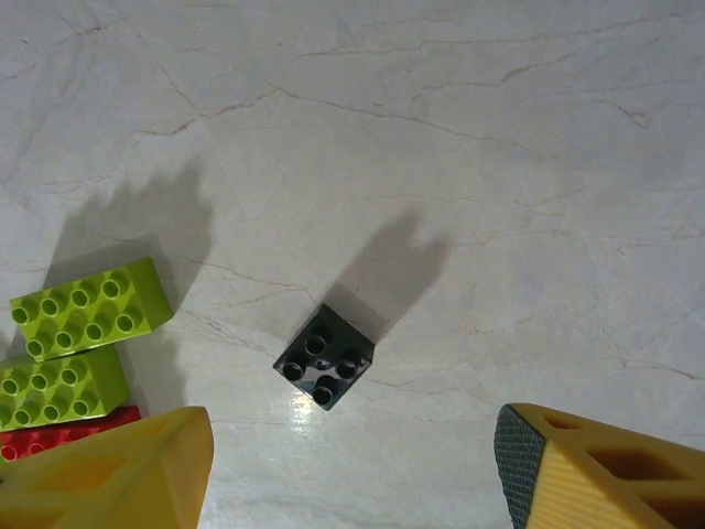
With x increasing to the right across the image, is the x-coordinate of the black lego brick near (328, 355) less than that of the red lego near (28, 441)?
No.

If the lime green lego near (114, 305) and the black lego brick near (328, 355) swapped places, which way would the lime green lego near (114, 305) have to move across the image, left or right?
Right.

